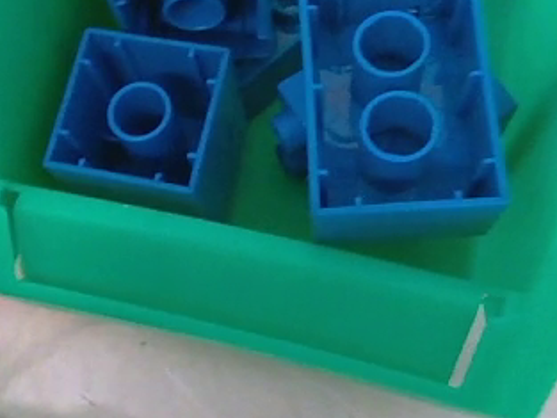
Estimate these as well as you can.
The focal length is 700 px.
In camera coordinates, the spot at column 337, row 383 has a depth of 165 mm.
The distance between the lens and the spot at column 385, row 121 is 127 mm.
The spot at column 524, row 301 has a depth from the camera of 117 mm.
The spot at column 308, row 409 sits 164 mm from the camera.
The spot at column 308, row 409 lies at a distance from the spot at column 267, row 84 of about 78 mm.
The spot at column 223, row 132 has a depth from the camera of 149 mm.
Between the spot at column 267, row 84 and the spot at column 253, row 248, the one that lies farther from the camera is the spot at column 267, row 84.
